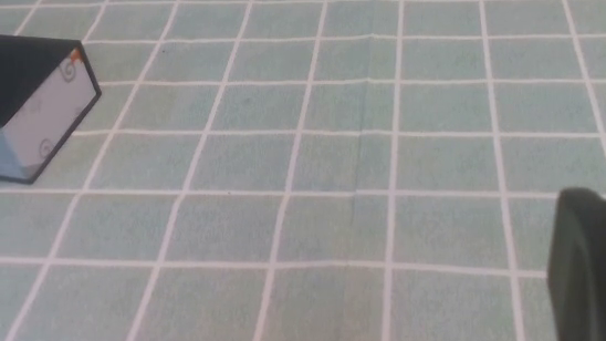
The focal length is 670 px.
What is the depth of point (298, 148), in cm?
32.5
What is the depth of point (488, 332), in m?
0.245
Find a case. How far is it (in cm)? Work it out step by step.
Position in the image: (43, 107)
Edges: (50, 39), (50, 159)
Size in the image = 159 - 39 = 120 px
True size: about 6.4 cm
Depth = focal length * true size / size in the image = 670 * 6.4 / 120 = 35.7 cm
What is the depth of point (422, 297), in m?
0.259
